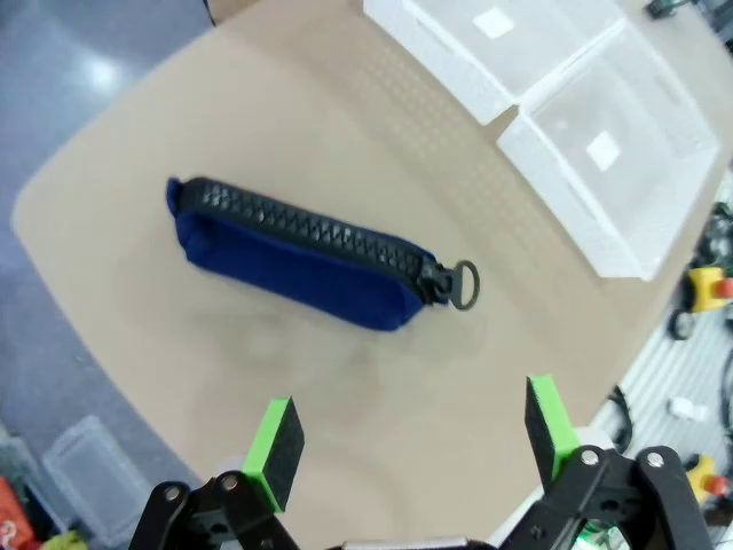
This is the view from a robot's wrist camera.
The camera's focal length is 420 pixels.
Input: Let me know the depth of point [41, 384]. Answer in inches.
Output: That's 42.1 inches.
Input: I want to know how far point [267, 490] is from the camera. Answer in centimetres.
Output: Maybe 10.3 centimetres.
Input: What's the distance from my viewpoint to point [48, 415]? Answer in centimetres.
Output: It's about 106.1 centimetres away.
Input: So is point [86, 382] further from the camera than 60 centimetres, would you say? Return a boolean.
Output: true
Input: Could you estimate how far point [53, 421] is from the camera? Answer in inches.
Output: 41.8 inches.
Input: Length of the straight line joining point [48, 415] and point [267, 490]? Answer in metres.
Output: roughly 1.477 metres
